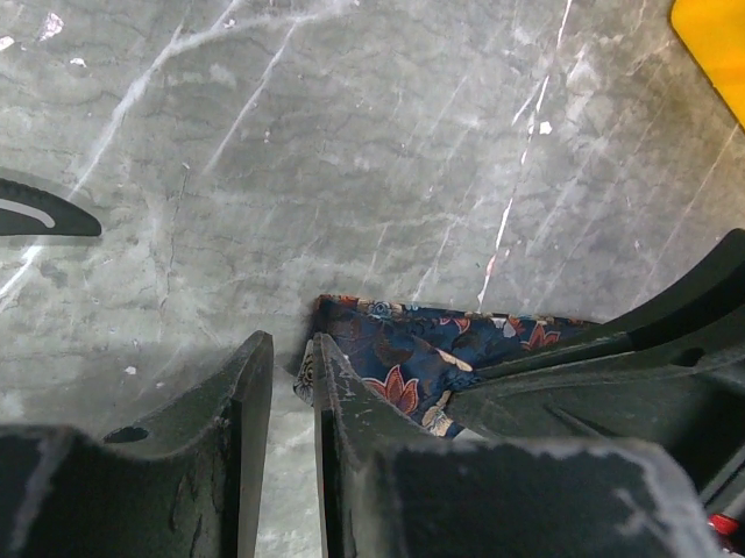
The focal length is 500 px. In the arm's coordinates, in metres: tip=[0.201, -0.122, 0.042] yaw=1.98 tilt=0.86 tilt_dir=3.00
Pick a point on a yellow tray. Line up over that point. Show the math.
Yellow tray: pixel (743, 35)
Spot straight below the gripper: (244, 315)
Gap right in the image: about 0.246 m
Gap up in the image: about 0.121 m
Image right, in the arm's axes = (cos(yaw), sin(yaw)) = (cos(1.98), sin(1.98)) = (-0.398, 0.917)
Image up, in the arm's axes = (-sin(yaw), cos(yaw)) = (-0.917, -0.398)
Move = gap right * image right + gap up * image up = 0.246 * (-0.398, 0.917) + 0.121 * (-0.917, -0.398) = (-0.209, 0.177) m
Target = tip + move = (0.201, -0.122) + (-0.209, 0.177) = (-0.008, 0.055) m
Distance to move = sqrt((-0.209)^2 + 0.177^2) = 0.274 m
Lined up before moving (within 0.02 m)? 0.274 >= 0.02, so no
